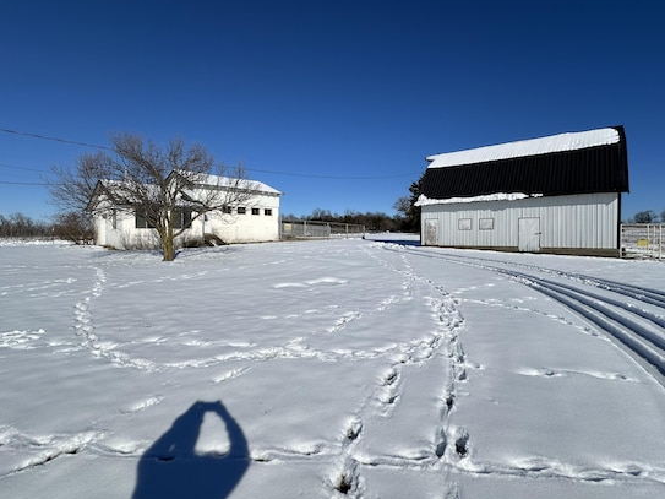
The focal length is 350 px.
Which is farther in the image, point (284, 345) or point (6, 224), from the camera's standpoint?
point (6, 224)

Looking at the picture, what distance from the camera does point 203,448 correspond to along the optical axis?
2525 millimetres

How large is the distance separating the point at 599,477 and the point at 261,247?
2407 centimetres

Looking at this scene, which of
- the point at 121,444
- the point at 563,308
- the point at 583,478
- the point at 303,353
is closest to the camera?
the point at 583,478

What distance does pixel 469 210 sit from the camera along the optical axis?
864 inches

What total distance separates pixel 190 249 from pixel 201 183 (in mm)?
6995

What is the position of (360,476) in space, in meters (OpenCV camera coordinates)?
(0.18, 1.40, 2.19)

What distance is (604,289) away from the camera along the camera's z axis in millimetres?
8133

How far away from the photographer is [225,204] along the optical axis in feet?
53.7

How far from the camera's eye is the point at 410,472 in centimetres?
220

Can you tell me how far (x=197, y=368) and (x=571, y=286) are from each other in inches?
350

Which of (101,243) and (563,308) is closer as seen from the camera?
(563,308)

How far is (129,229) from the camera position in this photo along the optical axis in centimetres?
2494

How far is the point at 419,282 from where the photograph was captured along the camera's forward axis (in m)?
9.43

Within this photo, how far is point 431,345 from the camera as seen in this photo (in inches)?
176

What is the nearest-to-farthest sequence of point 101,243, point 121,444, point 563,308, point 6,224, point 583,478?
point 583,478 < point 121,444 < point 563,308 < point 101,243 < point 6,224

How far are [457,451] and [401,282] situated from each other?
23.4 feet

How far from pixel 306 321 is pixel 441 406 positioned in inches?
118

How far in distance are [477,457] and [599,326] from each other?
4.32 meters

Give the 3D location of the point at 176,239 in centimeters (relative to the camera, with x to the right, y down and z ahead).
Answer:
(-1092, -72, 2529)

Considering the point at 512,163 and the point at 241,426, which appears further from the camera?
the point at 512,163

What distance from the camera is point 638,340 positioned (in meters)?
4.56

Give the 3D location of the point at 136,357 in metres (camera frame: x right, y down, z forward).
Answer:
(-2.28, 1.26, 4.27)
